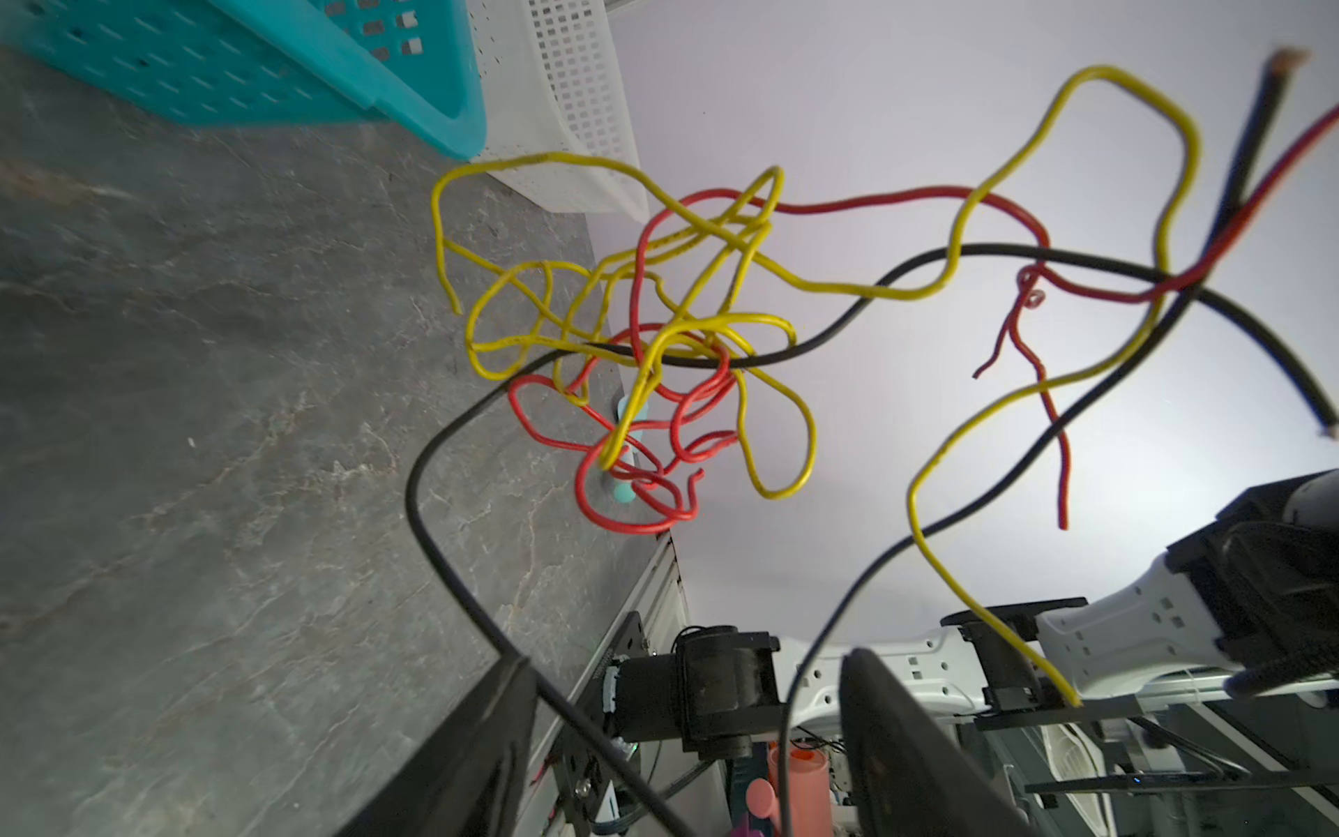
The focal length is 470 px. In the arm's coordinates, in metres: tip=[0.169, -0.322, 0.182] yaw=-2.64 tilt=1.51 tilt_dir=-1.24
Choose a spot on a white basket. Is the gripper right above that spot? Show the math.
White basket: at (555, 106)
Going straight down, the gripper lands at: (61, 789)
Error right in the picture ≈ -0.081 m (as if seen from straight overhead; perspective puts the point's pixel right of the landing spot)
Error up in the picture ≈ 0.291 m
Picture right, in the arm's axes = (cos(yaw), sin(yaw)) = (cos(-2.64), sin(-2.64)) = (-0.877, -0.481)
Picture up, in the arm's axes = (-sin(yaw), cos(yaw)) = (0.481, -0.877)
Move = error right · picture right + error up · picture up = -0.081 · (-0.877, -0.481) + 0.291 · (0.481, -0.877) = (0.211, -0.216) m
New position = tip + move = (0.169, -0.322) + (0.211, -0.216) = (0.380, -0.538) m
Distance to move = √(0.211² + (-0.216)²) = 0.302 m
Lined up (within 0.02 m)? 0.302 ≥ 0.02, so no
